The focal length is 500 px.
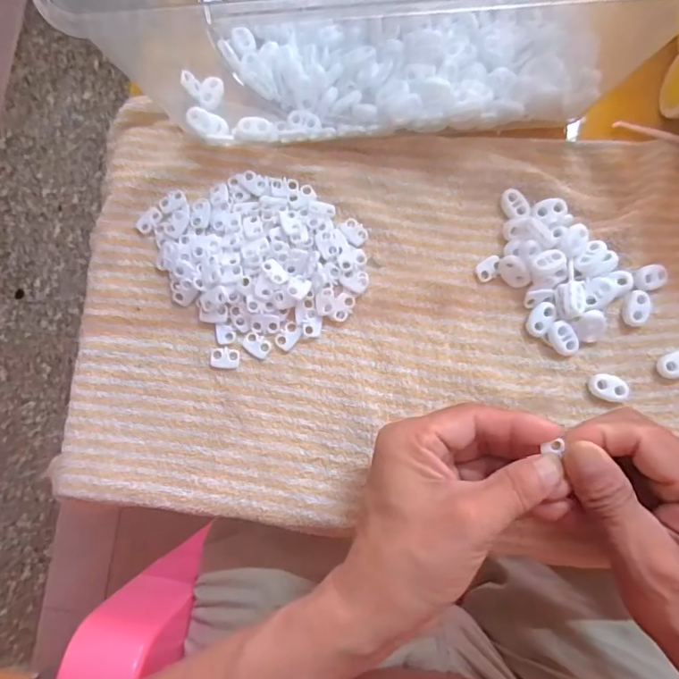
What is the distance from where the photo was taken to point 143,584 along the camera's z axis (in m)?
0.36

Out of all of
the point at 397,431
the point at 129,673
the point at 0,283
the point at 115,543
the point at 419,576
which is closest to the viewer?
the point at 419,576

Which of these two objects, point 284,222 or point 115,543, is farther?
point 115,543

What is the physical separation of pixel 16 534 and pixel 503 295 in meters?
0.87

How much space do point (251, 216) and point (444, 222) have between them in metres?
0.12

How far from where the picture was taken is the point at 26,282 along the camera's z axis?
880 mm

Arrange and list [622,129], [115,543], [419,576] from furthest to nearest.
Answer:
1. [115,543]
2. [622,129]
3. [419,576]

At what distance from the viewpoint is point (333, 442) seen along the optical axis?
30.7 centimetres

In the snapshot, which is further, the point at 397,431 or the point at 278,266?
the point at 278,266

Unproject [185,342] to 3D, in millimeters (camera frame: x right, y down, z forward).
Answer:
(-98, 2, 320)

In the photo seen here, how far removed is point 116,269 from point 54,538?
2.192 ft

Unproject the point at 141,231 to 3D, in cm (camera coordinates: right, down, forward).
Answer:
(-13.1, -7.1, 33.4)

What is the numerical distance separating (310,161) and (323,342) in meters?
0.12

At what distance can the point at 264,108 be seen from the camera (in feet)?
1.11

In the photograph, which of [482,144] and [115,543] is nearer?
[482,144]

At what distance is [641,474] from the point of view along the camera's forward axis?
0.24 meters

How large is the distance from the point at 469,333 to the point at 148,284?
0.21 metres

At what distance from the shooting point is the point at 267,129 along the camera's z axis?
1.052 ft

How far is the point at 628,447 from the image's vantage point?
0.24 metres

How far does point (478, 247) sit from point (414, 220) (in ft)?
0.15

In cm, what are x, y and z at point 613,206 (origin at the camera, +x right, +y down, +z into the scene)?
(17.5, -8.5, 32.1)

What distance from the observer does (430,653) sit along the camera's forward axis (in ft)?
1.15

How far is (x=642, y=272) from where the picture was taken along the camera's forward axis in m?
0.30
